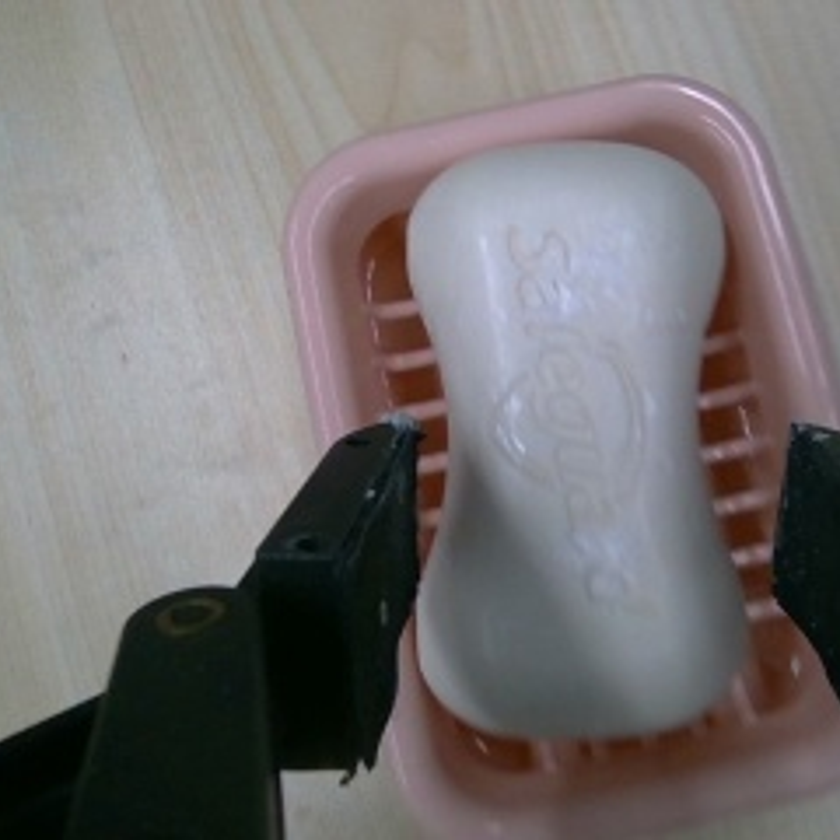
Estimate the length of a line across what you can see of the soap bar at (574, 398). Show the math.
Real size ~ 8.8 cm
Endpoints: (568, 144), (583, 735)
Size in the image = sqrt((583 - 568)**2 + (735 - 144)**2) = 591 px
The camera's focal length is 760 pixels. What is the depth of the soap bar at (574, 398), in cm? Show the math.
Distance from the camera = focal length * real size / size in the image = 760 * 8.8 / 591 = 11.3 cm
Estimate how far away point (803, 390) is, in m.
0.126
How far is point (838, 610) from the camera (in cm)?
8.3
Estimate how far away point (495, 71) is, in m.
0.164
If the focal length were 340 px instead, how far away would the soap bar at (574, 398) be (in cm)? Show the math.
Distance from the camera = focal length * real size / size in the image = 340 * 8.8 / 591 = 5.1 cm
